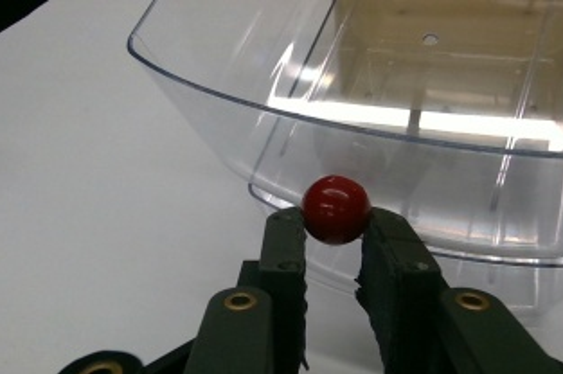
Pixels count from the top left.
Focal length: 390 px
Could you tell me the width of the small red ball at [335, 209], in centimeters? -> About 2 cm across.
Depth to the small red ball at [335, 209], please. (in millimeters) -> Depth: 107 mm.
